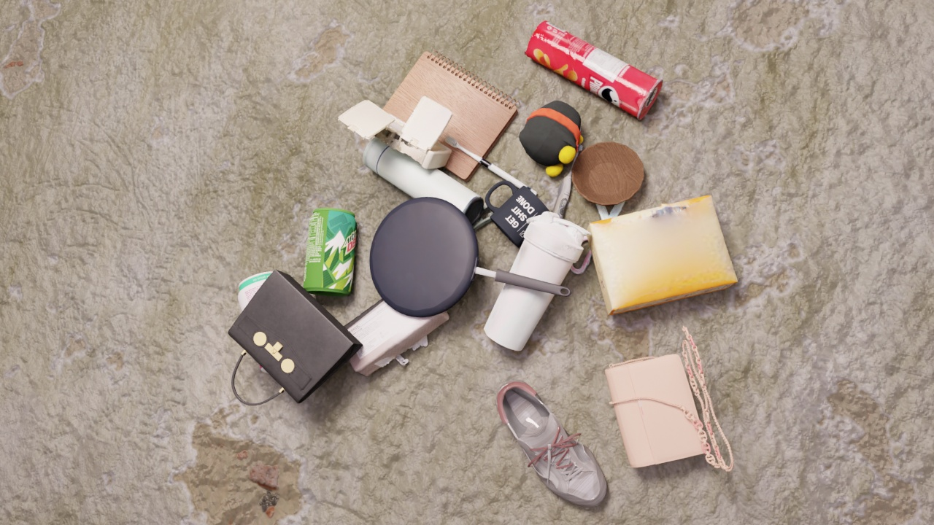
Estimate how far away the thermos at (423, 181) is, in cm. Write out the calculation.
Edges: (363, 152), (482, 212)
True span across the line of sight ≈ 23.0 cm
Span in pixels = √((482 - 363)² + (212 - 152)²) = 133 px
Focal length ≈ 670 px
Depth = focal length · true span / span in pixels = 670 · 23.0 / 133 = 115.9 cm
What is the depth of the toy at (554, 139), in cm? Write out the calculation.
Edges: (531, 158), (577, 112)
True span across the line of sight ≈ 11.0 cm
Span in pixels = √((577 - 531)² + (158 - 112)²) = 65 px
Depth = focal length · true span / span in pixels = 670 · 11.0 / 65 = 113.4 cm
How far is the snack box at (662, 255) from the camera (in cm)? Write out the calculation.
Edges: (595, 269), (724, 237)
True span across the line of sight ≈ 20.8 cm
Span in pixels = √((724 - 595)² + (269 - 237)²) = 133 px
Depth = focal length · true span / span in pixels = 670 · 20.8 / 133 = 104.8 cm
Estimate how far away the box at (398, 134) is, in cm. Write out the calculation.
Edges: (343, 112), (447, 163)
True span across the line of sight ≈ 18.8 cm
Span in pixels = √((447 - 343)² + (163 - 112)²) = 116 px
Depth = focal length · true span / span in pixels = 670 · 18.8 / 116 = 108.6 cm
